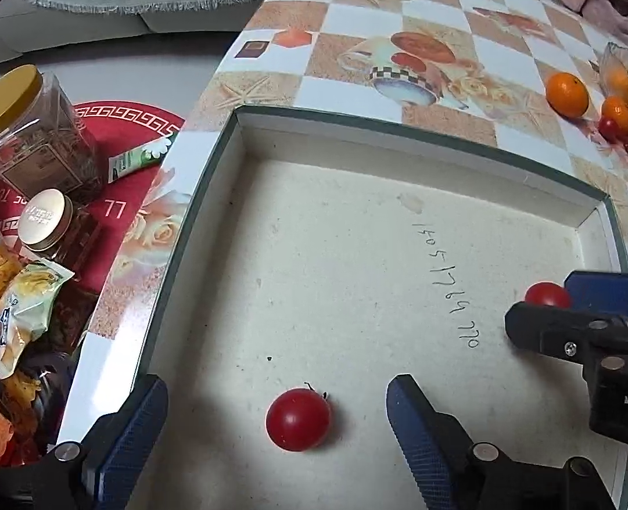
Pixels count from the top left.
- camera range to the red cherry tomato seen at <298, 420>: 108 mm.
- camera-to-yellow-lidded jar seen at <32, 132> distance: 276 mm.
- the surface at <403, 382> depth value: 108 mm.
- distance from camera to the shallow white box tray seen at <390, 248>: 162 mm.
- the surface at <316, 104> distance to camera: 208 mm.
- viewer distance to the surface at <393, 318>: 147 mm.
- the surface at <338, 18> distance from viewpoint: 258 mm.
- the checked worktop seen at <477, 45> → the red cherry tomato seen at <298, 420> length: 324 mm.
